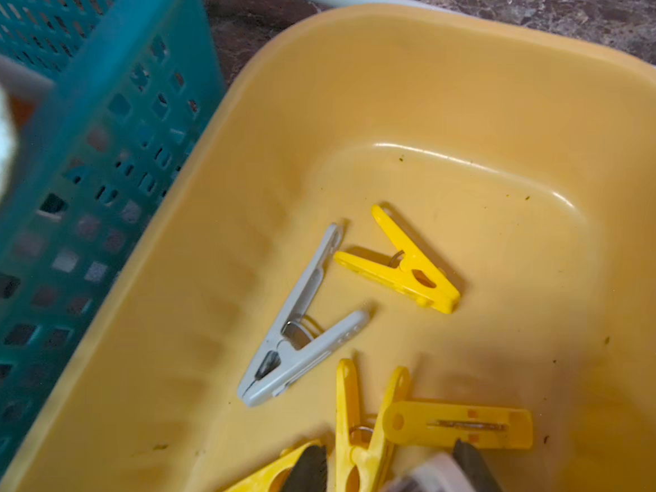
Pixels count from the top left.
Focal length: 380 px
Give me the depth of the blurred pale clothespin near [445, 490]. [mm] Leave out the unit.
77

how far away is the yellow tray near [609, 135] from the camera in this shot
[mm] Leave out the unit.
124

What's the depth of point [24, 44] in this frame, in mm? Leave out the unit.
236

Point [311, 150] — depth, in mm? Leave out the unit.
181

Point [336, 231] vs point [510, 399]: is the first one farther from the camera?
yes

